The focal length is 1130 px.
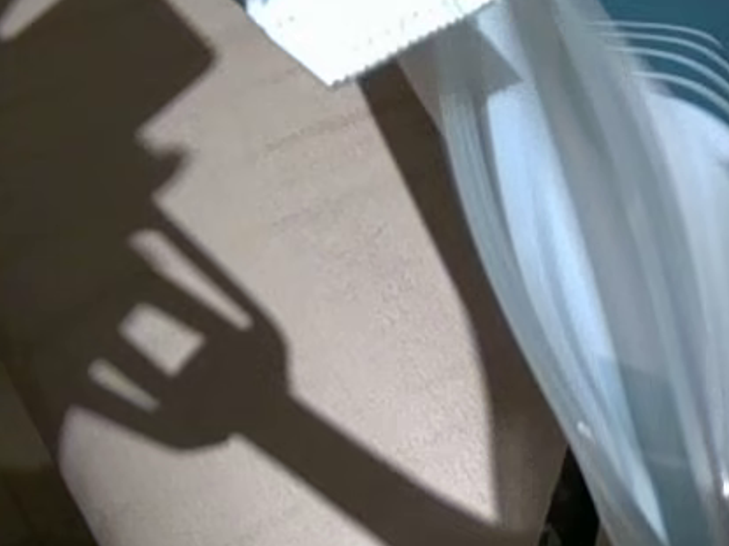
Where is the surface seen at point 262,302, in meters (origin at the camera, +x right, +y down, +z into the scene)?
(-0.020, 0.007, 0.247)

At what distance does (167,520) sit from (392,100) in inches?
4.12

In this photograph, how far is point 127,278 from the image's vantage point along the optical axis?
0.256m

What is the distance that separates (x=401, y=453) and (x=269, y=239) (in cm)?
5.7

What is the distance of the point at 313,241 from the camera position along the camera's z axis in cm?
25.2

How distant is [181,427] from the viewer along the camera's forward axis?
24.0 centimetres

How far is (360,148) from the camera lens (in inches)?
10.29

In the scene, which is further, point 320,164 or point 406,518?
point 320,164

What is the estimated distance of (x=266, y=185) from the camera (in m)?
0.260

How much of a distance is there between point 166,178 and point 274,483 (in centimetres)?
7.5

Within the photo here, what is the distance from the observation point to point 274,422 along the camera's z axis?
0.236m

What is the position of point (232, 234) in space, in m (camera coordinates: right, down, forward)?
(-0.026, -0.008, 0.256)

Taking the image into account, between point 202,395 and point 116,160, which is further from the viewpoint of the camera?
point 116,160

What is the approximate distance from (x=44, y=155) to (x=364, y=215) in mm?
73

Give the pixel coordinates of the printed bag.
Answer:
(682, 225)

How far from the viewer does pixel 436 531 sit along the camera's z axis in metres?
0.220

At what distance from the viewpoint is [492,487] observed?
22.2cm
